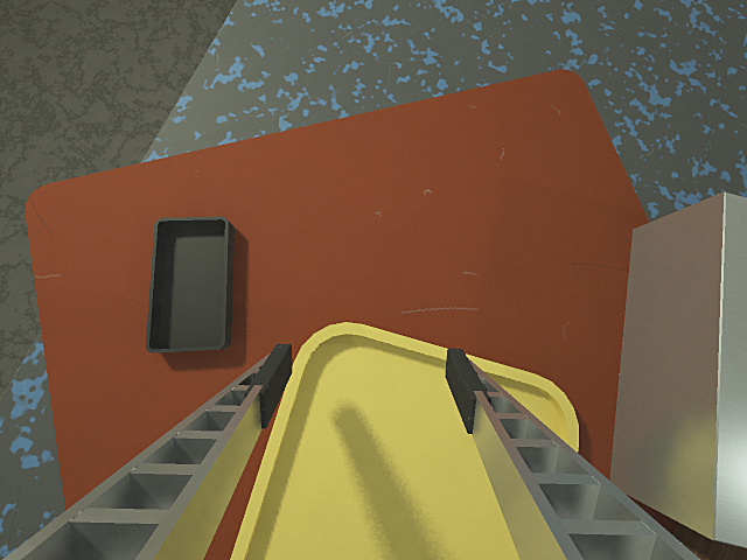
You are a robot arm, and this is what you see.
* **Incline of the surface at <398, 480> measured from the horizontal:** 0°
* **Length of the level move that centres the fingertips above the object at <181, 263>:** 10.1cm
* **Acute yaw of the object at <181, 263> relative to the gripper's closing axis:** 85°
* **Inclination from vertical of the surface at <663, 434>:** 0°
